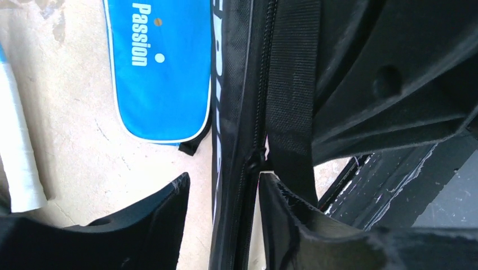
**Question:** In the horizontal range covered by the black webbing strap at 292,67 and the white racket grip at 25,188, is the black webbing strap at 292,67 at the right or left end?
**Answer:** Right

**Question:** Which horizontal direction in the camera image points from the black webbing strap at 292,67 toward the white racket grip at 25,188: right or left?
**Answer:** Left

**Question:** With fake shallow focus locked on the nearest part of the scene, which of the white racket grip at 25,188 or the black webbing strap at 292,67 would look softer?
**Answer:** The white racket grip

**Question:** If y increases upward from the bottom of the image, is the y of the white racket grip at 25,188 minus the y of the black webbing strap at 292,67 positive or negative?
**Answer:** Negative

